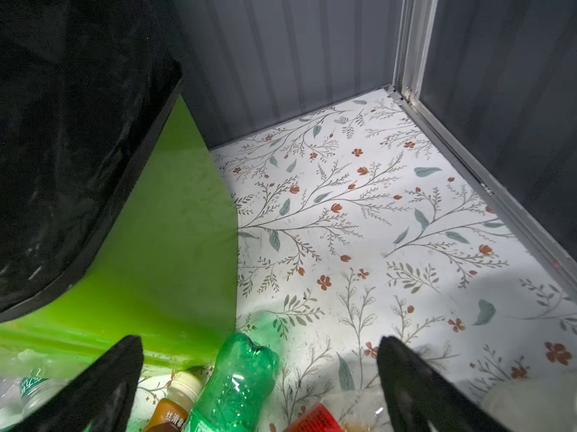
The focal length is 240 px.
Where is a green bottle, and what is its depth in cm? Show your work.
Location: (238, 389)
Opposite edges: (209, 380), (261, 405)
Size in pixels = sqrt((261 - 209)**2 + (405 - 380)**2) = 58 px
True size ~ 5.1 cm
Depth = focal length * true size / size in pixels = 240 * 5.1 / 58 = 21.1 cm
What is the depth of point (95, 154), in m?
0.123
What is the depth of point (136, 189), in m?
0.151
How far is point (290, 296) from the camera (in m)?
0.297
